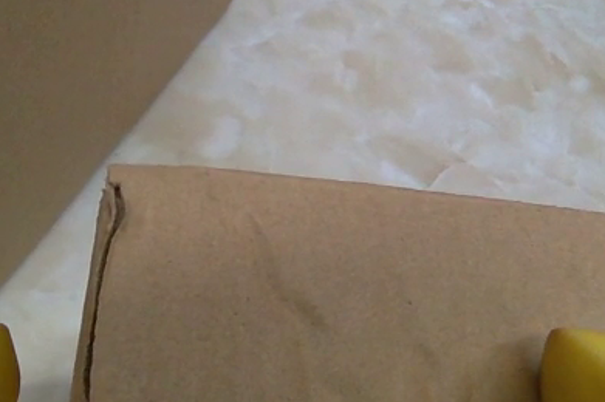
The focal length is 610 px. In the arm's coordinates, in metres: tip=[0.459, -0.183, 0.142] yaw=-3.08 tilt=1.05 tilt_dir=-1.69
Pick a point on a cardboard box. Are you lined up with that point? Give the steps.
Cardboard box: pixel (297, 339)
Where the gripper would land if lowered vertically: (276, 358)
Offset right in the image ≈ 0.002 m
Offset up in the image ≈ 0.002 m
Image right, in the arm's axes = (cos(yaw), sin(yaw)) = (cos(-3.08), sin(-3.08)) = (-0.998, -0.062)
Image up, in the arm's axes = (-sin(yaw), cos(yaw)) = (0.062, -0.998)
Move = offset right × image right + offset up × image up = 0.002 × (-0.998, -0.062) + 0.002 × (0.062, -0.998) = (-0.002, -0.002) m
Target = tip + move = (0.459, -0.183) + (-0.002, -0.002) = (0.457, -0.185) m
Distance to move = √((-0.002)² + (-0.002)²) = 0.003 m
Lined up (within 0.02 m)? 0.003 < 0.02, so yes
